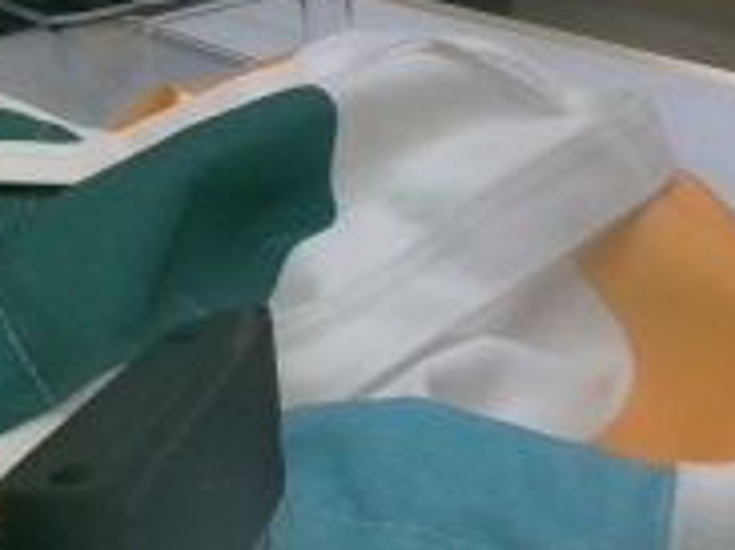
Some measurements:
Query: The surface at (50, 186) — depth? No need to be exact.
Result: 12in
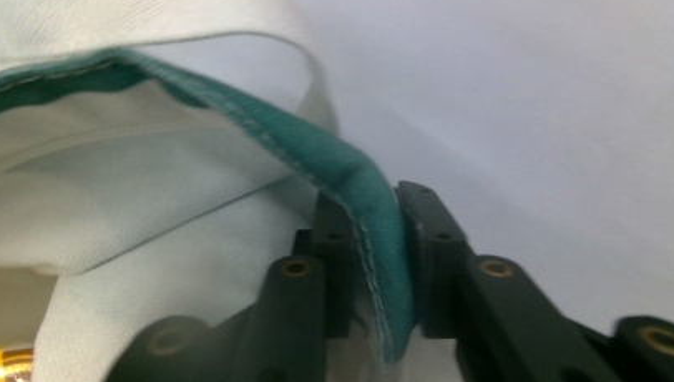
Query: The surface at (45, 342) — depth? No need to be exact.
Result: 4in
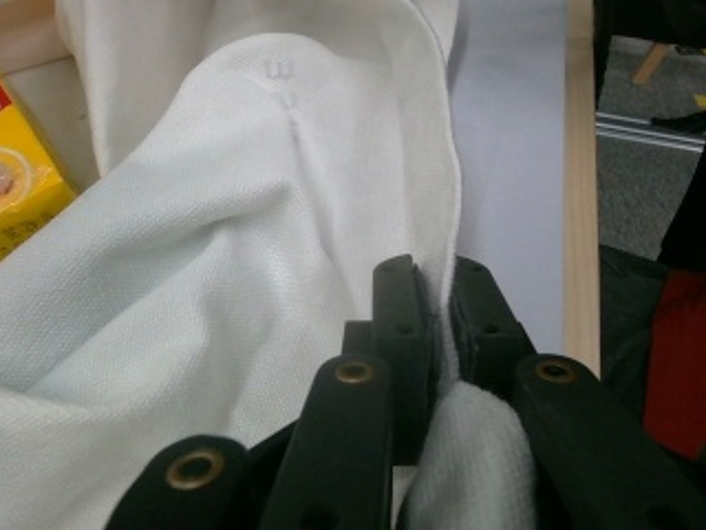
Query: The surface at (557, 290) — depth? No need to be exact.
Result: 7in
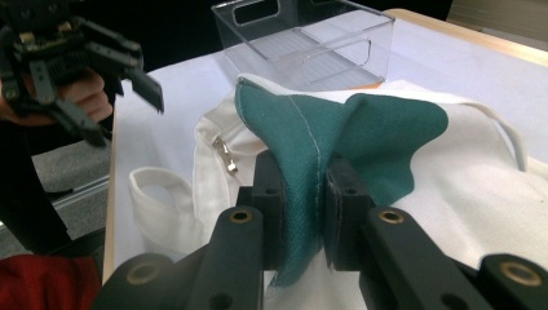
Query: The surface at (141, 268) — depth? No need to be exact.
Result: 2in
